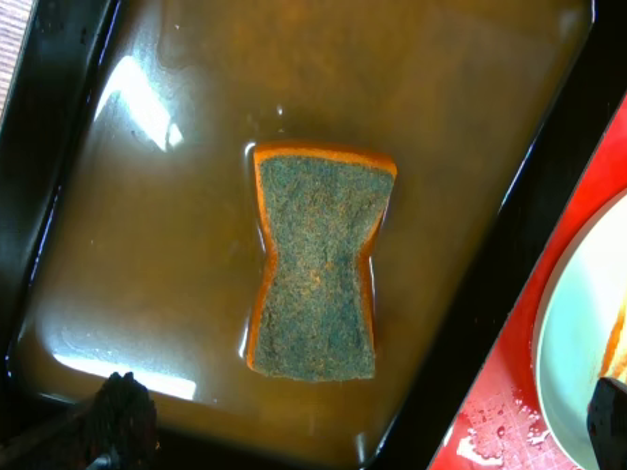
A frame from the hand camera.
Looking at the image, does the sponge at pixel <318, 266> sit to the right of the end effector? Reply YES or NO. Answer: NO
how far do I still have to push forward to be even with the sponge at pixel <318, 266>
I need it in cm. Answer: 7.8 centimeters
